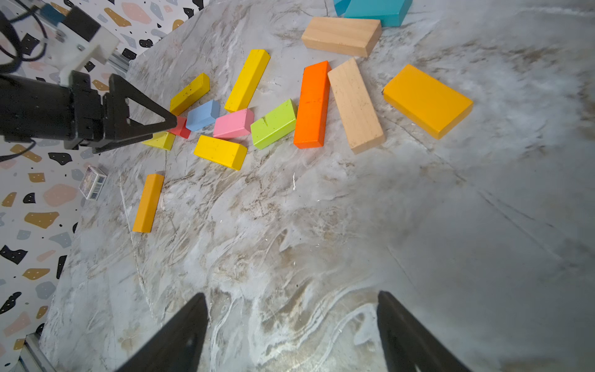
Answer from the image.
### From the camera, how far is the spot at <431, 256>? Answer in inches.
It's 5.8 inches away.

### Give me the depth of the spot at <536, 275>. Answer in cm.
12.1 centimeters from the camera.

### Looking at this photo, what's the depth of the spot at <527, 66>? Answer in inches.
The spot at <527, 66> sits about 5.8 inches away.

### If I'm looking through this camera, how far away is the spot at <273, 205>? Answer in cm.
I'd estimate 22.9 centimeters.

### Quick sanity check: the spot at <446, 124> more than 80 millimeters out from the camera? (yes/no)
yes

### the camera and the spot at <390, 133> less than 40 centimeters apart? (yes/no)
yes

